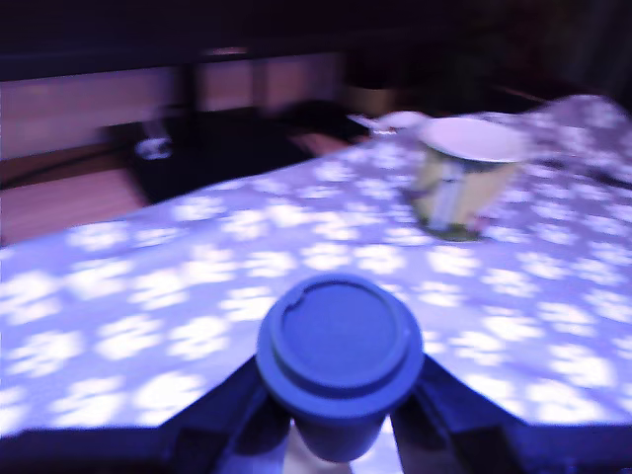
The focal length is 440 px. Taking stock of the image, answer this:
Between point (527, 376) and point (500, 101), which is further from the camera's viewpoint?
point (500, 101)

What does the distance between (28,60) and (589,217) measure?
47.9 centimetres

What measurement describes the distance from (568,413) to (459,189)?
0.170 m

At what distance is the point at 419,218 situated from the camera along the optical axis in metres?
0.385

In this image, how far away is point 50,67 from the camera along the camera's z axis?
0.318 m

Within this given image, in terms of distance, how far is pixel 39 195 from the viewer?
38.9 centimetres

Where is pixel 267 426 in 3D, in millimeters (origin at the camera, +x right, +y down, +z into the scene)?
(-11, 38, 92)

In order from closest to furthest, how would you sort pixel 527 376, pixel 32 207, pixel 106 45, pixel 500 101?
pixel 527 376 → pixel 106 45 → pixel 32 207 → pixel 500 101

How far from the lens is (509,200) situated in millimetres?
438

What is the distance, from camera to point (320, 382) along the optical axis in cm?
8.5

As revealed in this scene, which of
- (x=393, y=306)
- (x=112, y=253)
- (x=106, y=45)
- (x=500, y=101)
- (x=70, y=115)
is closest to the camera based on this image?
(x=393, y=306)

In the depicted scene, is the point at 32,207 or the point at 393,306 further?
the point at 32,207

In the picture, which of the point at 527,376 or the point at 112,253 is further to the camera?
the point at 112,253

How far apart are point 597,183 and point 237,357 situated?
431 millimetres

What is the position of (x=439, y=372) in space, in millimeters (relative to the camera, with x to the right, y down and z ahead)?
(26, 29, 97)

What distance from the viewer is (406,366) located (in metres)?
0.092

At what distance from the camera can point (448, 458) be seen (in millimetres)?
72

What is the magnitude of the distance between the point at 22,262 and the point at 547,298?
35.5 centimetres

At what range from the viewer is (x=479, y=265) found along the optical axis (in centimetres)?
34.9

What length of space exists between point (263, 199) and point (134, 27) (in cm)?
15.8

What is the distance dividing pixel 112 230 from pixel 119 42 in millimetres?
141

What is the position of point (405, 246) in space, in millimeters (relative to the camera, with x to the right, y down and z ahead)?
(70, 4, 360)

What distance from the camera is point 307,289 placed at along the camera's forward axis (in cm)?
10.4
